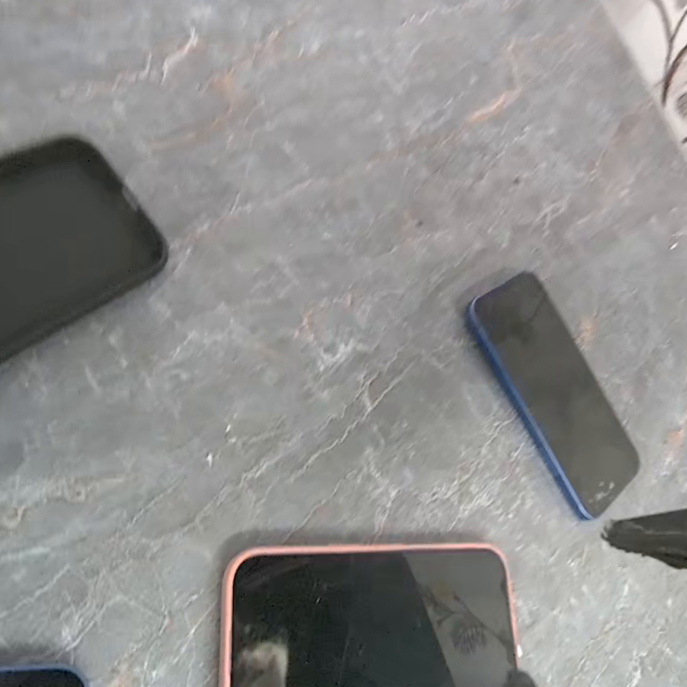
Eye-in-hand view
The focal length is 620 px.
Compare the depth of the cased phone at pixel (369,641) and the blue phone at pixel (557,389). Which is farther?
blue phone
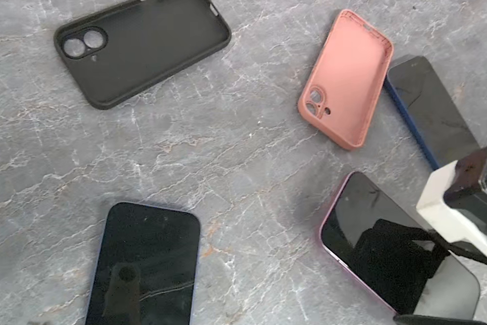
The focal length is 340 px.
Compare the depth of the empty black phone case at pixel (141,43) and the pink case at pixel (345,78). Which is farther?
pink case
